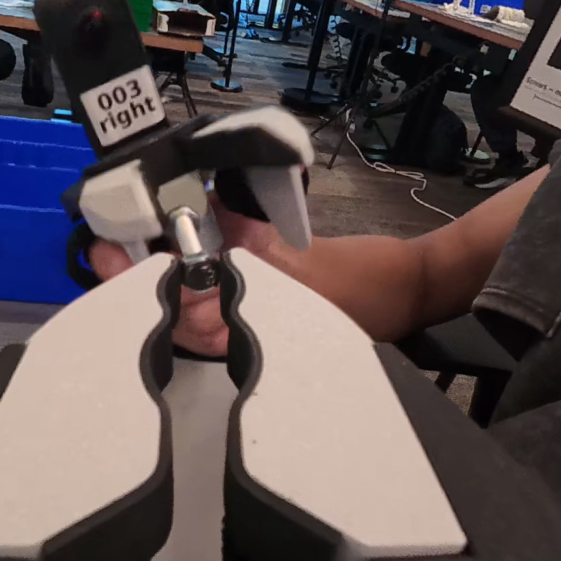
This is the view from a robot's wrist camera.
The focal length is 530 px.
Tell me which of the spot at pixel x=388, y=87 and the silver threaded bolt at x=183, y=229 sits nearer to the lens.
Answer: The silver threaded bolt at x=183, y=229 is closest.
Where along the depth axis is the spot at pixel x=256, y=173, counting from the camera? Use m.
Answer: Roughly 0.211 m.
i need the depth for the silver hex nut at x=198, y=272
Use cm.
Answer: Estimated at 13.5 cm.
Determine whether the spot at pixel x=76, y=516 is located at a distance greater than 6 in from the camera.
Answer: no
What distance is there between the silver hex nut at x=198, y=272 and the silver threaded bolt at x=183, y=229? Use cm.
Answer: They're about 1.6 cm apart.
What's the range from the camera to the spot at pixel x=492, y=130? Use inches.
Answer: Its depth is about 121.3 in.
